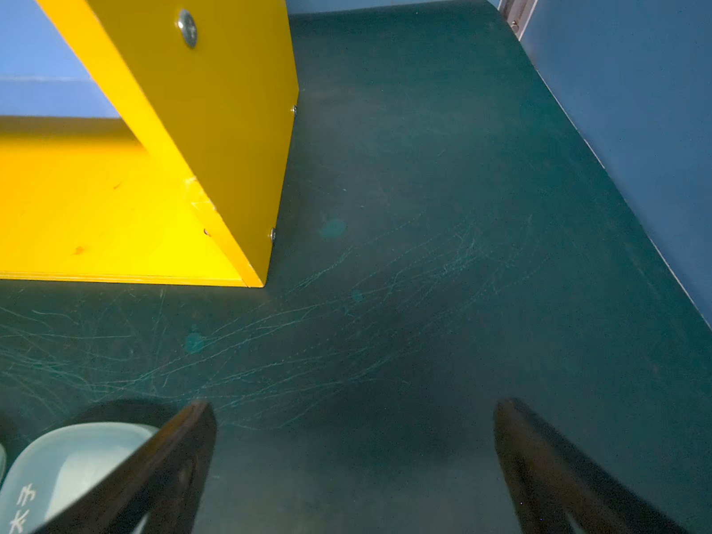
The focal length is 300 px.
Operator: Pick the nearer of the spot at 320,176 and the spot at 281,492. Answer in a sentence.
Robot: Weighing the spot at 320,176 against the spot at 281,492 for camera distance, the nearer is the spot at 281,492.
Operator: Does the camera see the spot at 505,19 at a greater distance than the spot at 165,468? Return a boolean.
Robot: true
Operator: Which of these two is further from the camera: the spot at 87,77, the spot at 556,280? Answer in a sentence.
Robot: Comparing how far the spot at 87,77 and the spot at 556,280 are from the camera, the farther is the spot at 556,280.
